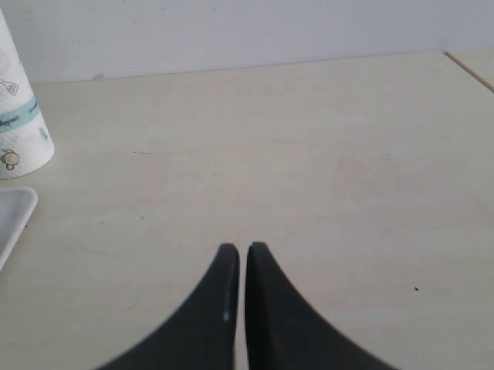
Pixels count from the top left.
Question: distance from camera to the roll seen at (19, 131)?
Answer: Somewhere near 424 millimetres.

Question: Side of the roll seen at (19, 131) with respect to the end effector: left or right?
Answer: Left.

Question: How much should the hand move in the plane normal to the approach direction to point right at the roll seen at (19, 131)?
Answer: Shift 245 millimetres to the left and 37 millimetres down.

